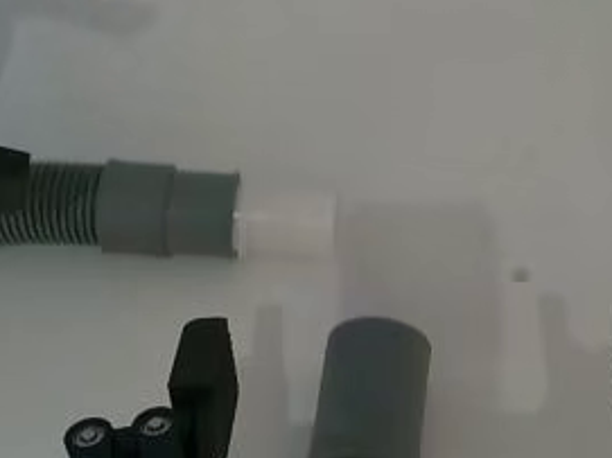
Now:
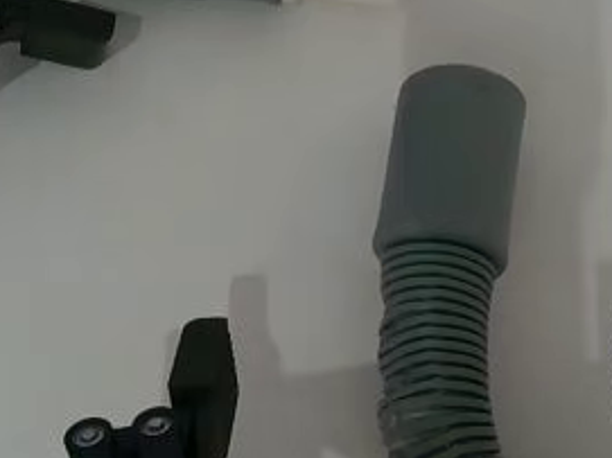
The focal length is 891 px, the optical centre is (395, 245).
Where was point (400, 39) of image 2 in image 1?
[332, 291]
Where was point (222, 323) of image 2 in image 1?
on the gripper
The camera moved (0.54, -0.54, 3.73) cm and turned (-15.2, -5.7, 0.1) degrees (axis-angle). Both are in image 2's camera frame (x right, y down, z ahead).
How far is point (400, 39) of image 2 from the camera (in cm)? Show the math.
In image 1: (332, 291)
Lens distortion: small
With the camera's turn undone = (332, 291) rotated by (15.2, 5.7, -0.1) degrees = (421, 52)
Shift in x = 421 - 400 = 21 px
Pixels from centre = 421 - 395 = 26 px
Depth = (focal length * move right - pixels from centre * move ahead) / shift = (891 * 0.54 - 26 * 3.73) / 21 = (481.14 - 96.98) / 21 = 384.16 / 21 = 18.3 cm
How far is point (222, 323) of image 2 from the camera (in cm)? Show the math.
In image 1: it moves with the camera, so can't triangulate
Depth ≈ 16.5 cm
